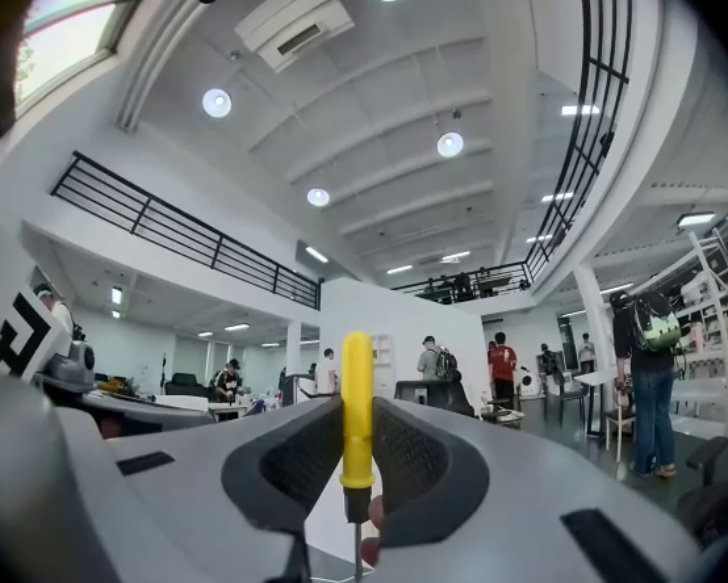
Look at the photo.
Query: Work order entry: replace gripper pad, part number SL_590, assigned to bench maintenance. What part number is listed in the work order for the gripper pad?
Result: SL_590
Query: Which one is closer up, pixel column 209, row 293 or pixel column 203, row 405?
Result: pixel column 203, row 405
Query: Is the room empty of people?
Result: No, several people are standing or working around the room.
Query: Now find how far the screwdriver located at column 356, row 412 is from pixel column 218, row 254. Report lengths in m. Leave out the unit.
Result: 4.17
Query: What's the distance from my viewpoint to pixel column 451, row 309 in m? Leave out the unit.
Result: 3.68
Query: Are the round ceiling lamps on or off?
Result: Switched on
Query: How far away does pixel column 503, row 145 sit from the point where this was shot in m? Leave out the unit.
Result: 3.21
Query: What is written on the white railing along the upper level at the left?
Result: The railing along the upper level at the left is black, not white, and no writing is visible on it.
